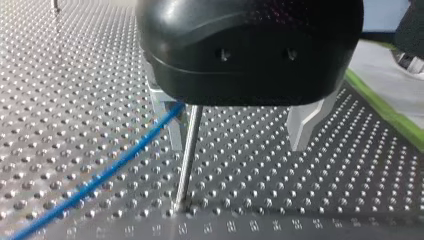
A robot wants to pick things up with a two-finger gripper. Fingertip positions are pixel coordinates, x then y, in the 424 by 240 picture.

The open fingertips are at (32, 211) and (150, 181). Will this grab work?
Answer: Yes

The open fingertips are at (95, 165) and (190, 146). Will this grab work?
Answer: No

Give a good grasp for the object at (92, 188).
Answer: [[55, 170], [154, 156]]

